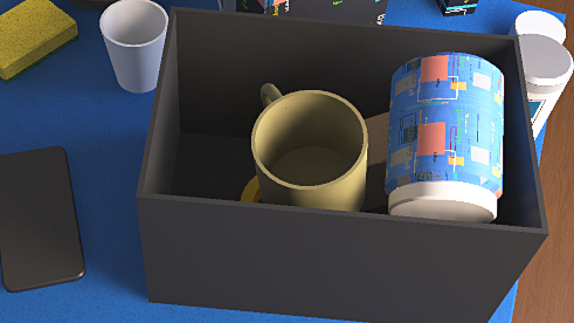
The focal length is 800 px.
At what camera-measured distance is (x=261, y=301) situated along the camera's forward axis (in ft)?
2.281

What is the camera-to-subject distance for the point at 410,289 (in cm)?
66.4

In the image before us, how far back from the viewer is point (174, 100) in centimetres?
74.7

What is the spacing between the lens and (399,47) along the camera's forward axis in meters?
0.716

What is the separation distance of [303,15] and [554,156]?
1.085 meters

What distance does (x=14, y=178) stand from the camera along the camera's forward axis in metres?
0.766

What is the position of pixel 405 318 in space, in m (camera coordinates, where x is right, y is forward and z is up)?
(0.104, 0.707, -0.139)

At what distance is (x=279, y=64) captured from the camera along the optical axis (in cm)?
74.0

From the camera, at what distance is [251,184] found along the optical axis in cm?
76.4

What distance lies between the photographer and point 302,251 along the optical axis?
62.3 centimetres

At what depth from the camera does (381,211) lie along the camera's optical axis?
788 millimetres

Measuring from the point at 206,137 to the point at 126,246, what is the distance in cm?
14.9

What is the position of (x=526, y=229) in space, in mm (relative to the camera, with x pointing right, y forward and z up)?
(173, 587, -50)

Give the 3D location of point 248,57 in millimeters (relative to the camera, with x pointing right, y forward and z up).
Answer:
(-36, 734, 94)

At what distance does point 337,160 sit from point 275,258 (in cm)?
11.2
